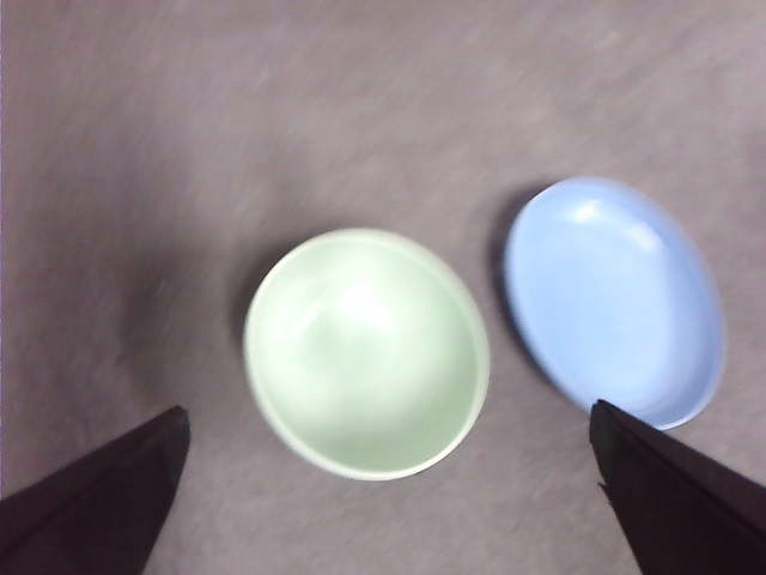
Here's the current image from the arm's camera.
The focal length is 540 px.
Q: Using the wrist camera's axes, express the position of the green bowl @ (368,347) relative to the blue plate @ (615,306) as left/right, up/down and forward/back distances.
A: 0.194 metres left, then 0.024 metres down, then 0.092 metres back
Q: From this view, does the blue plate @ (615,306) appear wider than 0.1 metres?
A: yes
